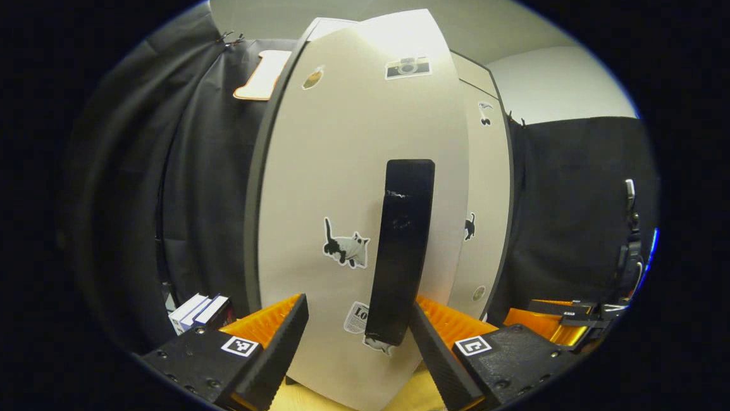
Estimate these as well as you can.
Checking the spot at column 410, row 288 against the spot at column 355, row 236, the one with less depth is the spot at column 410, row 288.
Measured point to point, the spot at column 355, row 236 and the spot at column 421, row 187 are 2.5 inches apart.
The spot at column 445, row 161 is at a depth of 4.7 inches.
